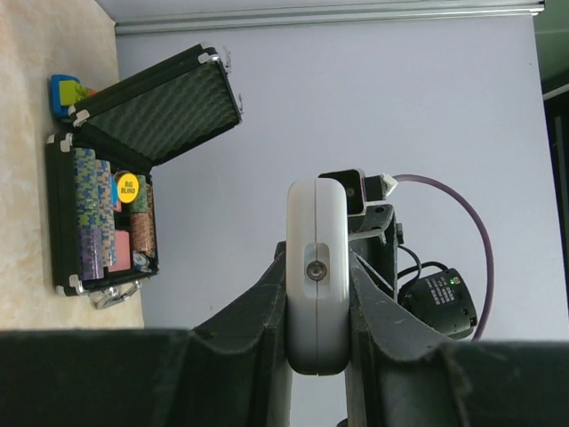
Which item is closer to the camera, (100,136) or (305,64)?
(100,136)

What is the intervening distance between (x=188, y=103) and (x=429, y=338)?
0.610 m

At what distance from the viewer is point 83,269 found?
51.2 centimetres

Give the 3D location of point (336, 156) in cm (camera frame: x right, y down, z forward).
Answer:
(11.6, -12.6, 84.0)

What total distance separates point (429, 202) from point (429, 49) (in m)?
0.350

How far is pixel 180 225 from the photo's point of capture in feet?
2.732

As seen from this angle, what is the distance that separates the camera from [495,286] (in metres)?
0.837

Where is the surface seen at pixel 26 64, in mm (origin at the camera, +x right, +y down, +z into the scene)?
(-314, -182, 493)

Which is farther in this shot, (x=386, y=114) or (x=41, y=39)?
(x=386, y=114)

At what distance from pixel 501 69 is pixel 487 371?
39.91 inches

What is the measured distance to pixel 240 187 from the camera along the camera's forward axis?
836 millimetres

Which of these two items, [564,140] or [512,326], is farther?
[564,140]

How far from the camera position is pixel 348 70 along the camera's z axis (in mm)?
846

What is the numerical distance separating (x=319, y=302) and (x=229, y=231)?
0.744 metres

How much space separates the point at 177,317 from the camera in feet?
2.717

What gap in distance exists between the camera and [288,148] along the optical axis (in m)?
0.840

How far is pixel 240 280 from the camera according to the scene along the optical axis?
2.725 feet

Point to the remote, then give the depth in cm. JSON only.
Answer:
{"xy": [317, 267], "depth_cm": 10.1}
